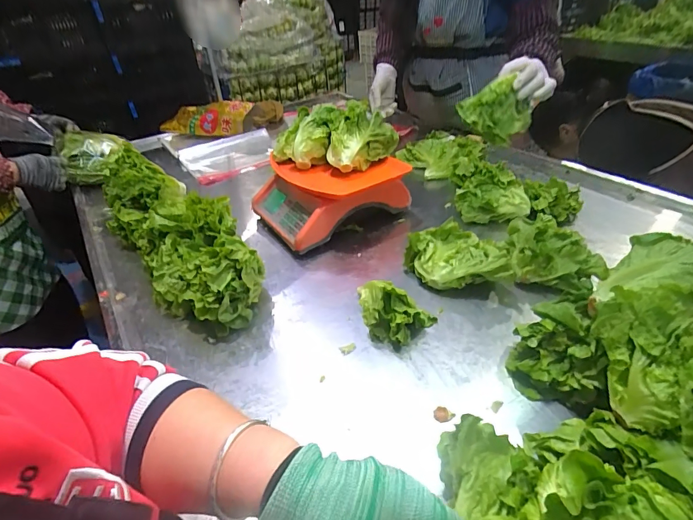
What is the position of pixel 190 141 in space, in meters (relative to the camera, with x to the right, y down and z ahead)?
(-0.571, -0.436, 1.481)

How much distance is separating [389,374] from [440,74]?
37.11 inches

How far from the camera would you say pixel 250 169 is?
1.226 meters

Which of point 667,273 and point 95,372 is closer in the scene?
point 95,372

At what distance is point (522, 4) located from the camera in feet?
3.326

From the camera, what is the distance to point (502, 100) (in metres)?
0.823

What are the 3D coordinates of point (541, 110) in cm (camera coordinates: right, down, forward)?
(81.4, -62.2, 168.5)

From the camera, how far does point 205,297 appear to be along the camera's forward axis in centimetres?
64.5

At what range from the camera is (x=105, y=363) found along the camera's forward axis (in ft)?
0.980

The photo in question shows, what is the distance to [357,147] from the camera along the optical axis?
0.843 m

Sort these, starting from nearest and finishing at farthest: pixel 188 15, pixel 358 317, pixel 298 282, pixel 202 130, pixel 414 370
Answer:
pixel 414 370, pixel 358 317, pixel 298 282, pixel 202 130, pixel 188 15

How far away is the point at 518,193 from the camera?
88.2cm

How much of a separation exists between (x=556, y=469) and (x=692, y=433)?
12.1 cm

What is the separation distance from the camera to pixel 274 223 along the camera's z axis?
0.902m

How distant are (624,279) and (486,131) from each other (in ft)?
1.576

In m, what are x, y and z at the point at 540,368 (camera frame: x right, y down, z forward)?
(0.254, 0.142, 0.528)

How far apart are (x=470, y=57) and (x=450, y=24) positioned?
0.103 meters

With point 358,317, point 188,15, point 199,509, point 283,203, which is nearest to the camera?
point 199,509

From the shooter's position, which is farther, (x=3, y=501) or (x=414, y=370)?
(x=414, y=370)

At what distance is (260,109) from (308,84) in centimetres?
110.8

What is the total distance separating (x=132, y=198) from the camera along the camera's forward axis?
91.4 cm

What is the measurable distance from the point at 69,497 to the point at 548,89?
3.199 ft

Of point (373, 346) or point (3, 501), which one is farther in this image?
point (373, 346)
